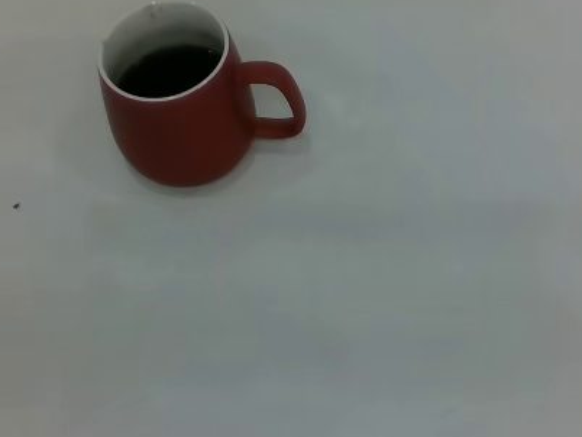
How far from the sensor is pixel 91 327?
51.8cm

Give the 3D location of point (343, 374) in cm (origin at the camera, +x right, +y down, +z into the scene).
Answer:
(3.0, 8.8, 49.4)

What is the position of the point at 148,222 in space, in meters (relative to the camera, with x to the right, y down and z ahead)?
(-0.090, 0.002, 0.555)

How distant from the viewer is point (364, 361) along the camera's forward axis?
0.497m

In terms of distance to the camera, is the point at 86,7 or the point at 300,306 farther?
the point at 86,7

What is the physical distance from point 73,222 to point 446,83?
0.262 m

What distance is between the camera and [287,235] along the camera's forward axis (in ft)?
1.785

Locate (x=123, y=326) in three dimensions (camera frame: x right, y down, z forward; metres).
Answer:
(-0.099, 0.064, 0.517)

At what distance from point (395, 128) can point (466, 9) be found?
11.2 cm

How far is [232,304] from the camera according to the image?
521 millimetres

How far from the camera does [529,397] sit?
0.481 meters

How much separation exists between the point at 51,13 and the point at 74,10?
0.68 inches

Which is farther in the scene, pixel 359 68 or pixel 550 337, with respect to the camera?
pixel 359 68

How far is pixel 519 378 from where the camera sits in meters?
0.487

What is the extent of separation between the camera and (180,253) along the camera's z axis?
542 mm

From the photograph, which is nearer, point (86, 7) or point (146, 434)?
point (146, 434)

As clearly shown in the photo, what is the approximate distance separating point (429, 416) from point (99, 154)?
274 millimetres

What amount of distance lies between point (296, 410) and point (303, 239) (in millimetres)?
110

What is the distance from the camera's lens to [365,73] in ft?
1.989

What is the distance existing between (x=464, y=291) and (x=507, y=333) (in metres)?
0.035

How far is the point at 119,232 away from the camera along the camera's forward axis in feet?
1.813
